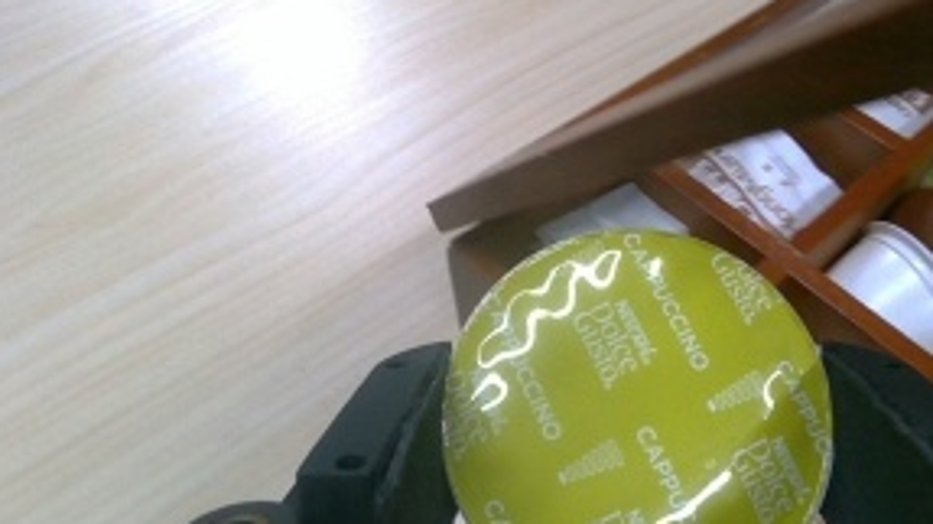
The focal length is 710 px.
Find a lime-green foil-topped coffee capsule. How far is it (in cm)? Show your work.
Pixel: (638, 408)
Endpoints: (446, 426), (830, 426)
Size in the image = 830 - 446 = 384 px
Actual size: about 4.9 cm
Distance from the camera = focal length * actual size / size in the image = 710 * 4.9 / 384 = 9.1 cm
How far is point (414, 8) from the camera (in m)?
0.327
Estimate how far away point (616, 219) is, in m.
0.209
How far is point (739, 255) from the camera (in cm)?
20.0
